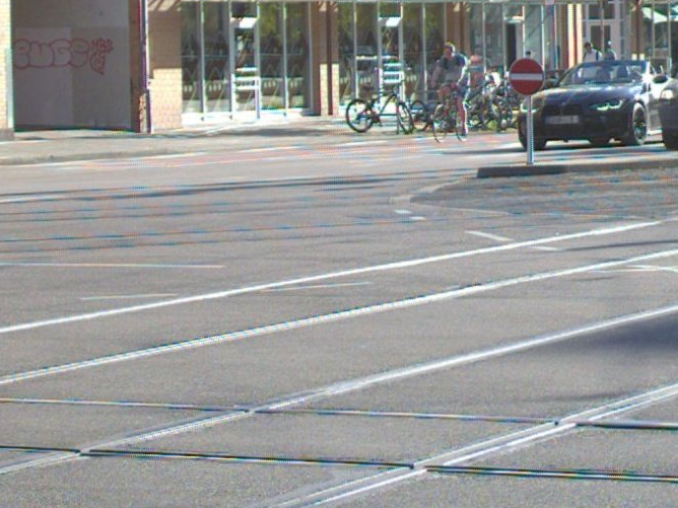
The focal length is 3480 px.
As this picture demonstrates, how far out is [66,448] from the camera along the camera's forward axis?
12.0 metres

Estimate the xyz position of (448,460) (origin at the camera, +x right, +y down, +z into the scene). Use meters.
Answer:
(0.37, 0.69, 11.64)

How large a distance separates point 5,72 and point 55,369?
50.5 metres

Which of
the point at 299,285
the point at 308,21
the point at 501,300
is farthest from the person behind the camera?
the point at 308,21

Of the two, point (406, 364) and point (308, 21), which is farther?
point (308, 21)

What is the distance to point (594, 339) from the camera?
1592 centimetres

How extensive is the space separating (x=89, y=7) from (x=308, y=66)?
28.3ft

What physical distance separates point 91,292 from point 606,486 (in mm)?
8205

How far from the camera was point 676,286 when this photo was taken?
18976 millimetres

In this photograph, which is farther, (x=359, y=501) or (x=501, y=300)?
(x=501, y=300)

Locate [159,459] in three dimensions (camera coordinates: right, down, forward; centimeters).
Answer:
(-59, 68, 1162)

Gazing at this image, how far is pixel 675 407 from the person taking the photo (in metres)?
13.3

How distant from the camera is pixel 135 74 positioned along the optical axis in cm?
7092

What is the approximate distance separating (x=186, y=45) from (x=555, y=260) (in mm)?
52285

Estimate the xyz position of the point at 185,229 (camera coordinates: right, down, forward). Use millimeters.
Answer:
(-1054, -167, 23990)

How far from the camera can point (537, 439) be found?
484 inches

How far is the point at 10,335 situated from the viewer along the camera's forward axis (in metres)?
16.3

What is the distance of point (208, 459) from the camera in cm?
1161

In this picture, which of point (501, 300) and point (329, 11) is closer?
point (501, 300)

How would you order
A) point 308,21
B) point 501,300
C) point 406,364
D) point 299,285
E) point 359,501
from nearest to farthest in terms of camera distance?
1. point 359,501
2. point 406,364
3. point 501,300
4. point 299,285
5. point 308,21

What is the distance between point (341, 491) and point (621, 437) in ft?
5.49

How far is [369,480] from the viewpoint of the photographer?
36.9 ft

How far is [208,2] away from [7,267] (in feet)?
175
